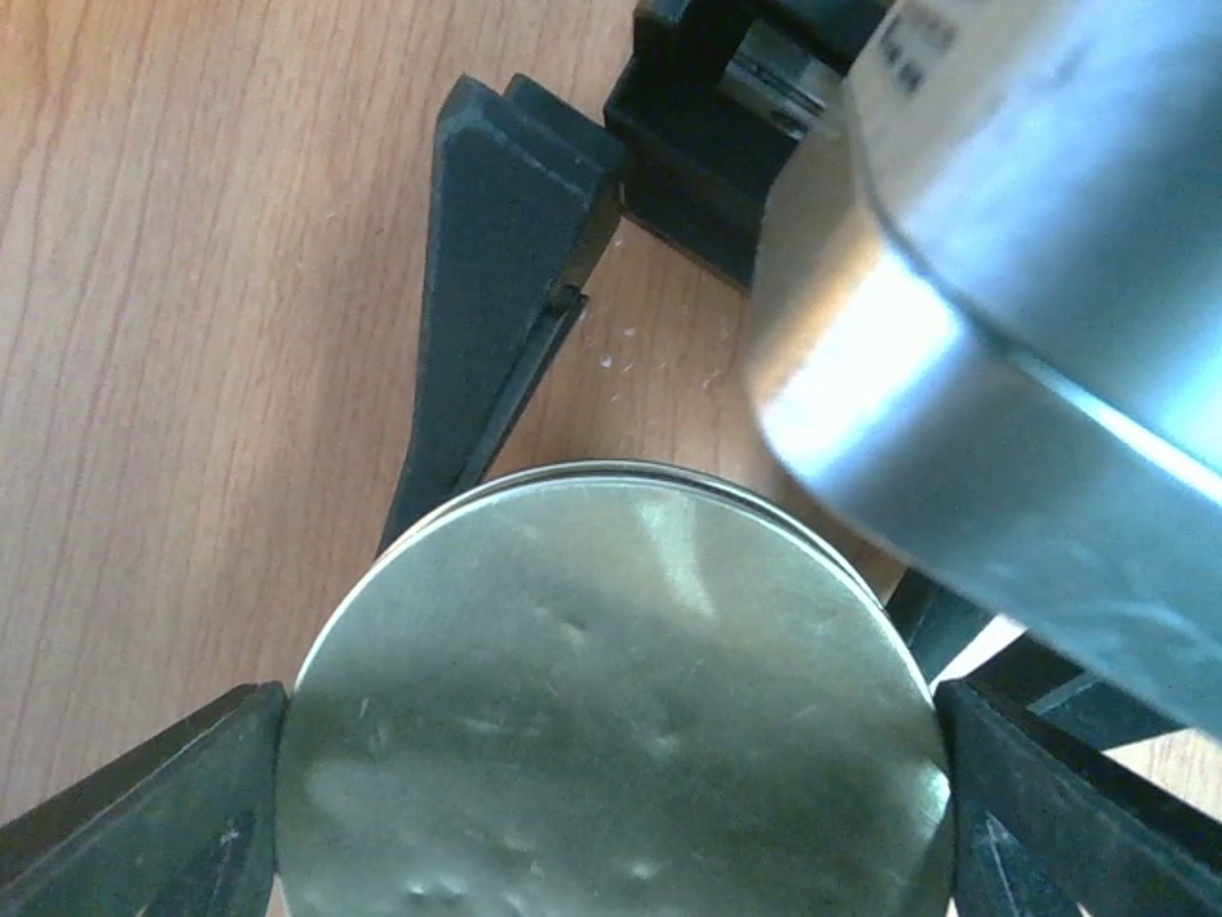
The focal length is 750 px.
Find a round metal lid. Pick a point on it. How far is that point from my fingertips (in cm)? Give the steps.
Where the fingertips would meet: pixel (609, 731), depth ≈ 9.5 cm
Round metal lid: pixel (608, 692), depth ≈ 8.9 cm
Forward = object depth - fingertip depth = 8.9 - 9.5 = -0.6 cm
Right of the fingertips ≈ 0.0 cm
Down from the fingertips ≈ -0.7 cm
Distance = √(forward² + right² + down²) = √((-0.6)² + 0.0² + (-0.7)²) = 0.9 cm
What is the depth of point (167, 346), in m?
0.155
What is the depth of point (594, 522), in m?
0.090
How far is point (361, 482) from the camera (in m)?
0.156
